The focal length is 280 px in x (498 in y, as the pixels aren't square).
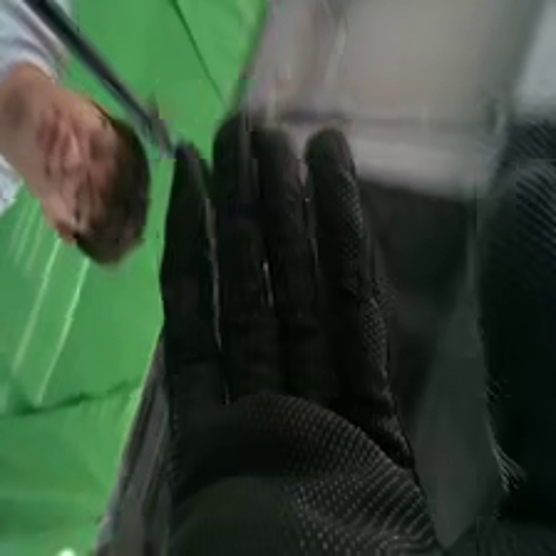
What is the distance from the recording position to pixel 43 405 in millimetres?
1180

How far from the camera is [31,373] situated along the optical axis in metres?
1.147

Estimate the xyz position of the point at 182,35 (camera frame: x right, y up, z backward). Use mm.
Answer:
(-432, 593, -1222)

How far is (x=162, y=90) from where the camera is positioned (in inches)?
48.01

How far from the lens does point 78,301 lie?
48.75 inches

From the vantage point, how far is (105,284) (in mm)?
1300

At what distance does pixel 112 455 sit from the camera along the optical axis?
1.381 metres

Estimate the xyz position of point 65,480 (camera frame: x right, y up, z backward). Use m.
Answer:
(-0.975, -0.521, -1.258)

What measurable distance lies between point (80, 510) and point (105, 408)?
0.281 m

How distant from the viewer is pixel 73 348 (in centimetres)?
124.3

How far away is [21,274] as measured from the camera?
1.090 m

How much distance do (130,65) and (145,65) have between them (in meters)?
0.057

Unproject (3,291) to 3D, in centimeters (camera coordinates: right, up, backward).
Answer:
(-105.5, -3.3, -106.0)

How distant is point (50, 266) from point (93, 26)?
0.579 metres

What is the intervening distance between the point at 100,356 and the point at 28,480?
1.210ft

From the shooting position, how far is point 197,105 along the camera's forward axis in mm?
1324

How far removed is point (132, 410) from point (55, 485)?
1.107 feet

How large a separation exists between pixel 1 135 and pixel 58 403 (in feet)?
3.102
